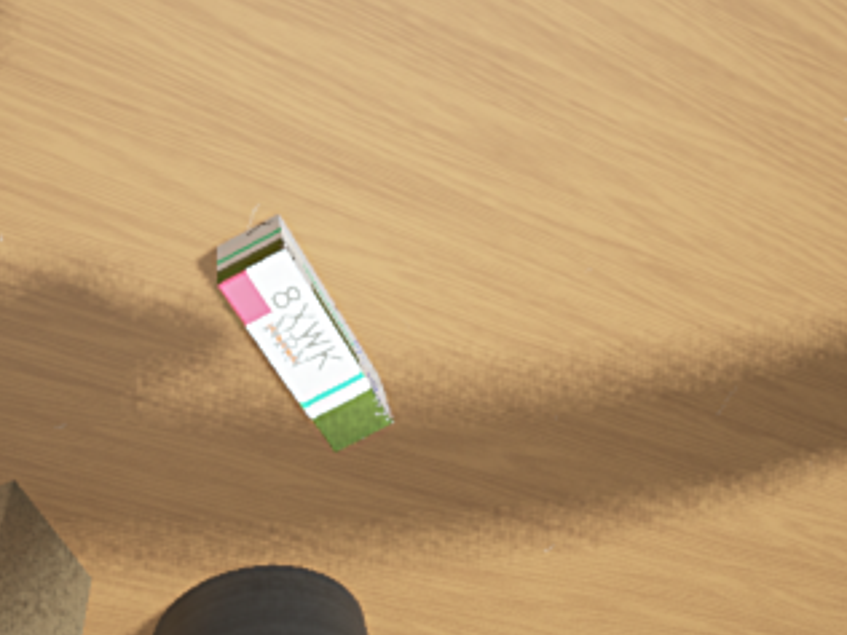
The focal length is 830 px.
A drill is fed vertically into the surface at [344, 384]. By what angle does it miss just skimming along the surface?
89°

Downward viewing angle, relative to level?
59°

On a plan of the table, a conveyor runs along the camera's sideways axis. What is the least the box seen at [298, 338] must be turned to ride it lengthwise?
65°

